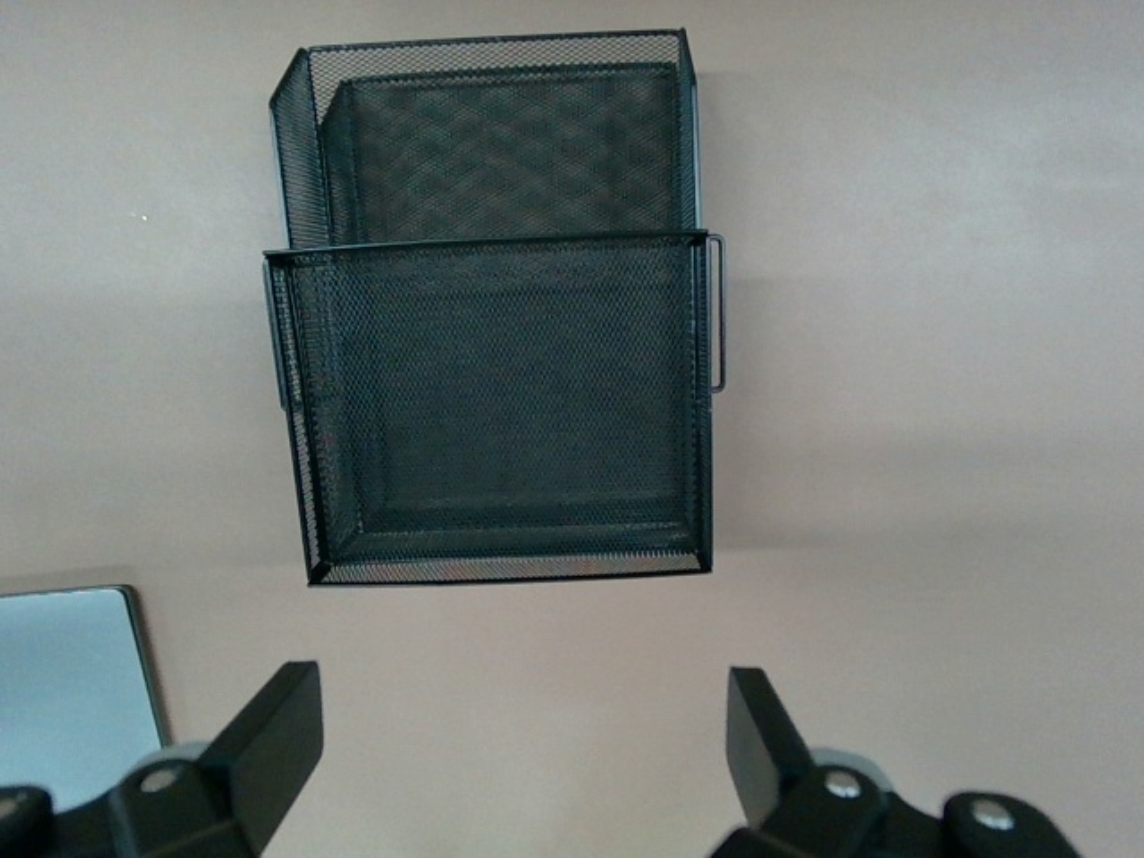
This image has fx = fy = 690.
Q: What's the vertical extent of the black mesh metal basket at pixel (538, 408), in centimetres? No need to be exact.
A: About 14 centimetres
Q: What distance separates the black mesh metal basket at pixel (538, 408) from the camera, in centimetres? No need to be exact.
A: About 54 centimetres
